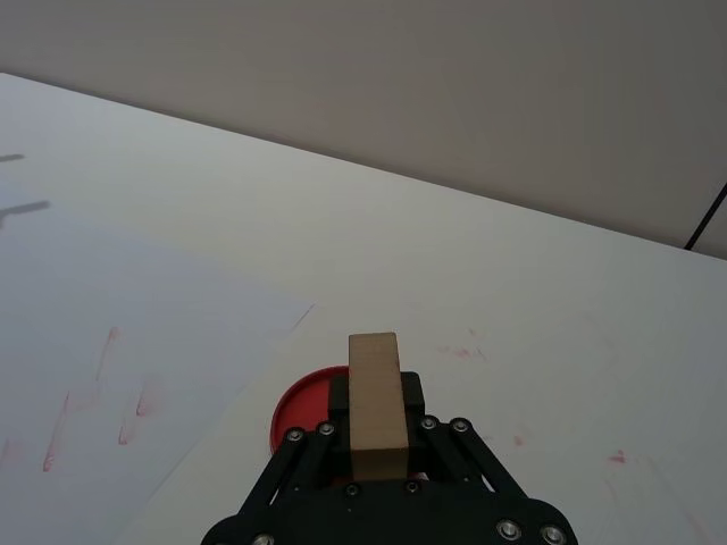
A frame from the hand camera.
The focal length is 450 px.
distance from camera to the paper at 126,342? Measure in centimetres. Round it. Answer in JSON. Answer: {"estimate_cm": 21}
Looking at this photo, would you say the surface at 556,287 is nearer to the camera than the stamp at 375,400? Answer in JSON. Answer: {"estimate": false}
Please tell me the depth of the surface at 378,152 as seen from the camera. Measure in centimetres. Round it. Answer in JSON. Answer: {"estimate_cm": 39}
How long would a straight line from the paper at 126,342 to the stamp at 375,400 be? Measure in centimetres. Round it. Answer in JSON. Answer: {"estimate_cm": 14}
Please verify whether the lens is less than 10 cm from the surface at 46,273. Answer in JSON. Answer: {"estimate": false}
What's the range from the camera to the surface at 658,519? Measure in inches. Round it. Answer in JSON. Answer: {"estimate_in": 7}
